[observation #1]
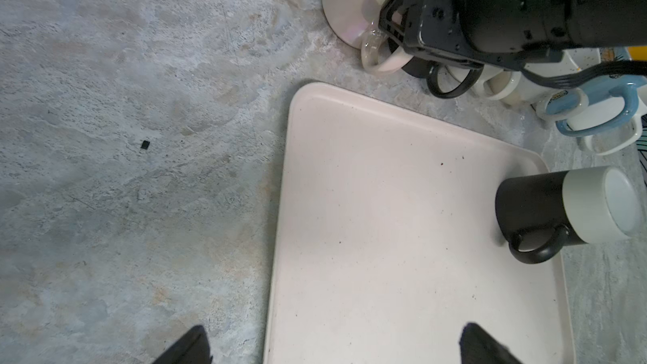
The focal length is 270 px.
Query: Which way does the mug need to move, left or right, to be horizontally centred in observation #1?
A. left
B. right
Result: A. left
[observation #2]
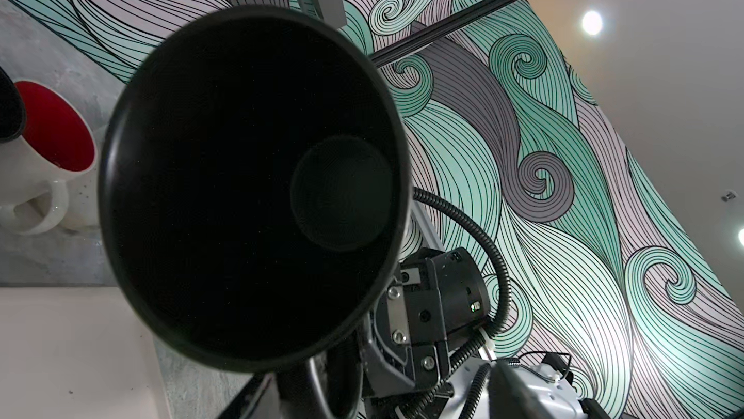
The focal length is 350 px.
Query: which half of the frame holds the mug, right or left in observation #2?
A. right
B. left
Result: B. left
